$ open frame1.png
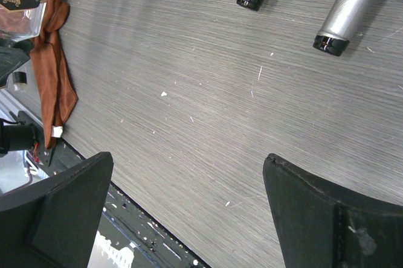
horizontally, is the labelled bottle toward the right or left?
Left.
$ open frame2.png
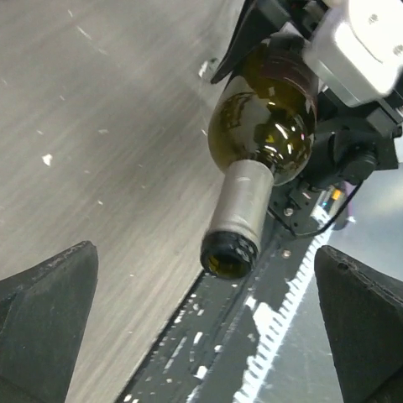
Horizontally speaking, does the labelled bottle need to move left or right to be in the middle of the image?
Left.
